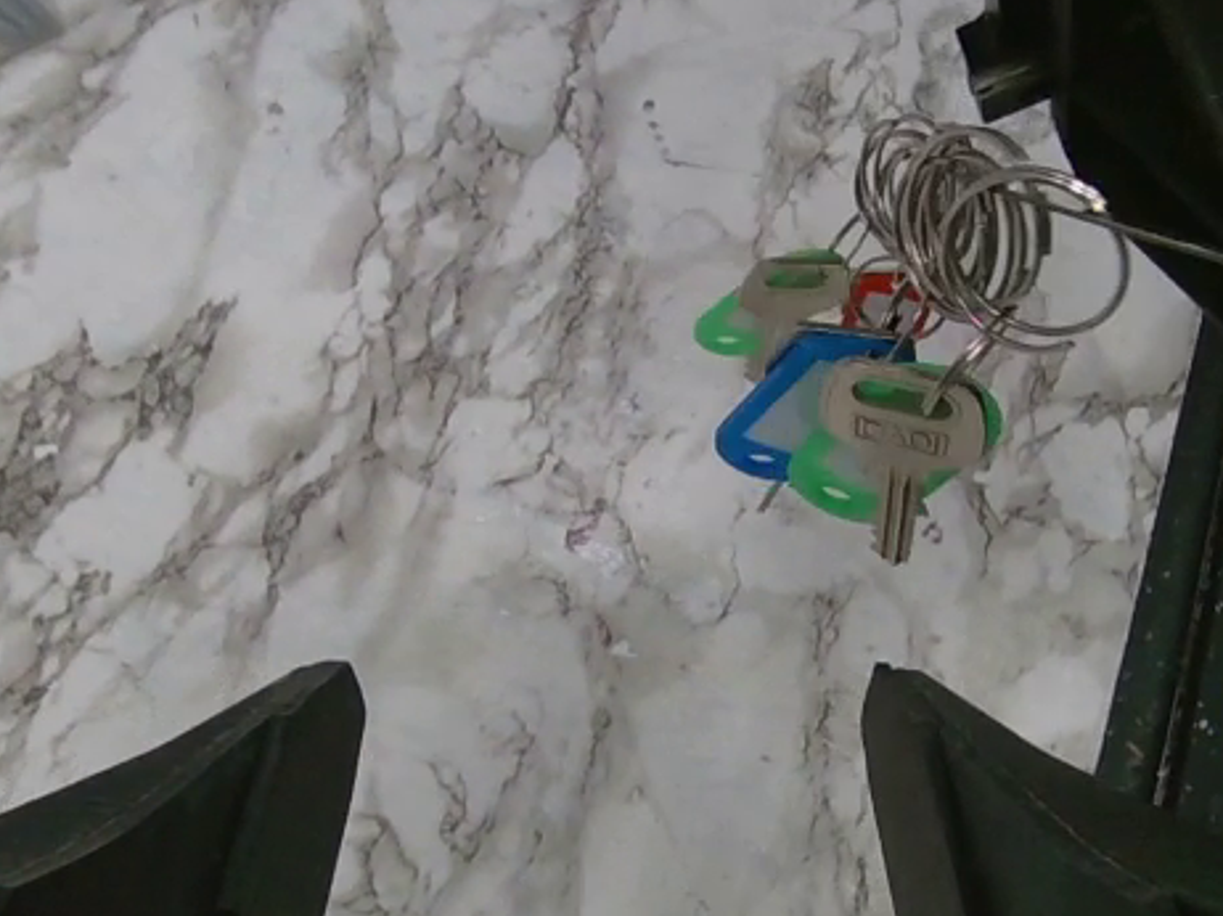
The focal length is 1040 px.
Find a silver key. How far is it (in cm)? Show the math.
Position in the image: (874, 406)
Edge pixels: (864, 466), (984, 416)
Apparent size = sqrt((984 - 864)^2 + (466 - 416)^2) = 130 px
True size ≈ 2.2 cm
Depth = focal length * true size / apparent size = 1040 * 2.2 / 130 = 17.6 cm
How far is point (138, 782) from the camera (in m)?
0.098
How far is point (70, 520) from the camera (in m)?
0.367
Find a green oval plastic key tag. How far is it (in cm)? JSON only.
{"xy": [827, 472], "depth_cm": 17.8}
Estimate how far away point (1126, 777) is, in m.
0.379
